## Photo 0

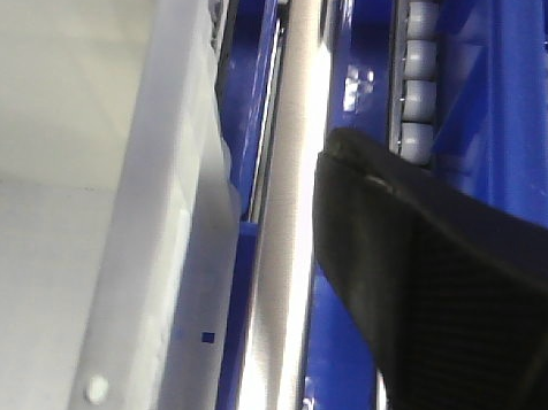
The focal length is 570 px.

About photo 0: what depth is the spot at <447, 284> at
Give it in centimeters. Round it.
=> 8 cm
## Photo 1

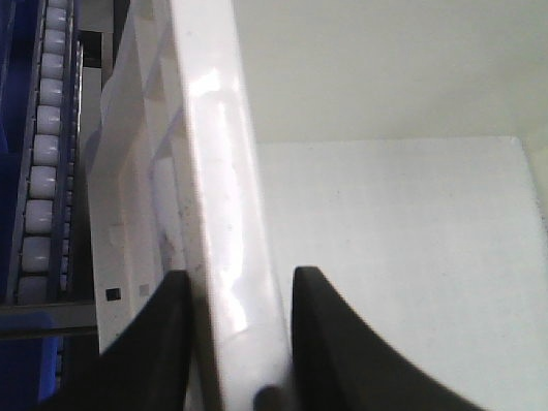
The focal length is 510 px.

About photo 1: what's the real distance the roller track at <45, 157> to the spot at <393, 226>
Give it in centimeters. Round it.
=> 33 cm
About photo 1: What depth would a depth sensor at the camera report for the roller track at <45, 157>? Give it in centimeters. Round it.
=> 48 cm
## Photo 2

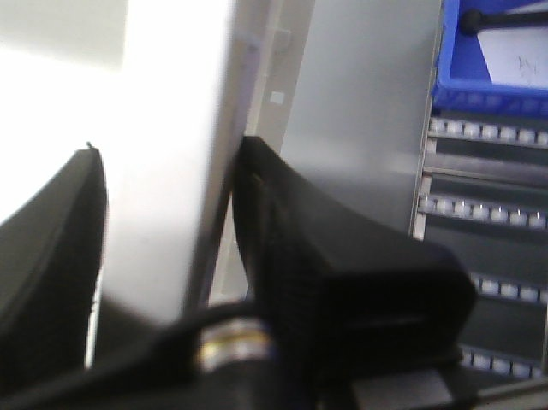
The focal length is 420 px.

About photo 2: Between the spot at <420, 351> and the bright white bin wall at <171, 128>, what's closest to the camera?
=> the spot at <420, 351>
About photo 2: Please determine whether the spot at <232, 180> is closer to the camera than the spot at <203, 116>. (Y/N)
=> N
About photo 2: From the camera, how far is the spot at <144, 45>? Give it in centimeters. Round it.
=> 8 cm
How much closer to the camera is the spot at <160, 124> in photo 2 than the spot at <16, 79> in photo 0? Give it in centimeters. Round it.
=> 19 cm
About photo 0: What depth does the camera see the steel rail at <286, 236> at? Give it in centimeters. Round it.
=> 35 cm
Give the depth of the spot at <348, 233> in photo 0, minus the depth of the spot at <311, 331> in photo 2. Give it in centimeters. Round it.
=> 6 cm
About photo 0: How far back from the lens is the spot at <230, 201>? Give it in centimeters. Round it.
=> 34 cm
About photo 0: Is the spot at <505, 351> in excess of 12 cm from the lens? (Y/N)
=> N
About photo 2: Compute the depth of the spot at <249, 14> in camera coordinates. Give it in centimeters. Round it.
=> 8 cm
